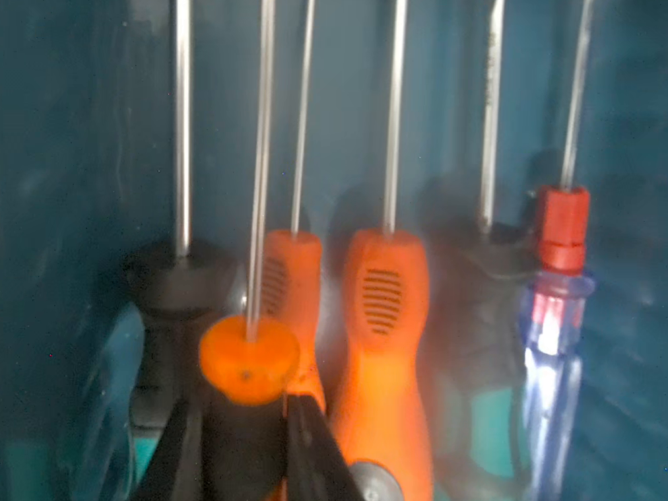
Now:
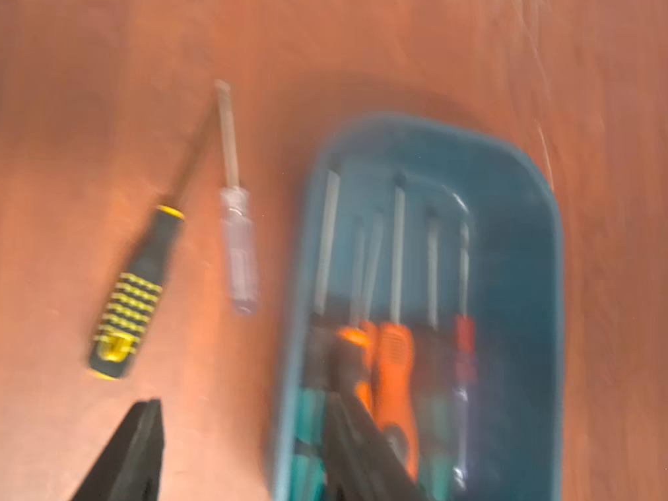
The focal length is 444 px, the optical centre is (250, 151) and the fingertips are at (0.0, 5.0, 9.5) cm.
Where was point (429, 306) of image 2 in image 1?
[476, 177]
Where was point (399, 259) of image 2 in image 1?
[394, 73]
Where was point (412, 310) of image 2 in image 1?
[434, 188]
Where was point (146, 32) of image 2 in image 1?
out of view
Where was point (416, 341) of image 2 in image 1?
[437, 267]
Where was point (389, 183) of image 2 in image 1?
out of view
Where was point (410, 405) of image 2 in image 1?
[416, 415]
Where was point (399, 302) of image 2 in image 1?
[395, 179]
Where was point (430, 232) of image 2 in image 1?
out of view
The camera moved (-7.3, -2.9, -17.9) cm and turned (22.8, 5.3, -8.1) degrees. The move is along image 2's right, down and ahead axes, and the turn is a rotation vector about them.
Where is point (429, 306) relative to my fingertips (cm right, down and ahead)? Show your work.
Same point in image 1: (476, 177)
Lens distortion: small, but non-square pixels can throw off triangulation
Estimated depth ≈ 30.8 cm
Right of the camera ≈ 12.5 cm
Down from the camera ≈ 10.1 cm
From the fingertips = (right, down, depth) - fingertips = (12.5, 10.1, 30.8) - (0.0, 5.0, 9.5) = (12.5, 5.1, 21.3) cm
If I closed now, would that point be between the fingertips? no
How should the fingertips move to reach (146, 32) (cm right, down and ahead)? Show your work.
Same point in image 1: out of view, so can't triangulate
Estimated depth ≈ 30.6 cm
Right of the camera ≈ -7.1 cm
Down from the camera ≈ -7.7 cm
From the fingertips = (right, down, depth) - fingertips = (-7.1, -7.7, 30.6) - (0.0, 5.0, 9.5) = (-7.1, -12.7, 21.1) cm
If I closed now, would that point be between the fingertips? no
